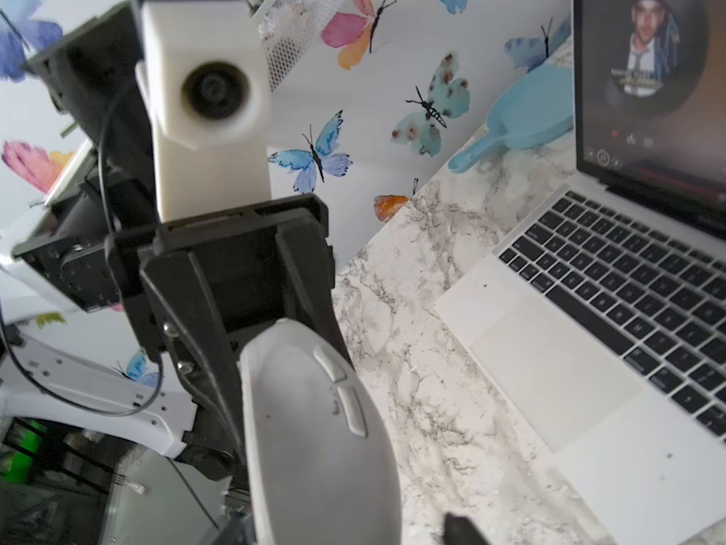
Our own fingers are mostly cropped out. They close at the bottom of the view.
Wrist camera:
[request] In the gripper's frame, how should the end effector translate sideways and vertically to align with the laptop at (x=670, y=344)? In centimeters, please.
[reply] You'd move 25.8 centimeters to the right and 5.4 centimeters down.
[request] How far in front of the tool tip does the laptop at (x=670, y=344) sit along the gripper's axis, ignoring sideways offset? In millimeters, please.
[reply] 198 millimeters along the approach axis.
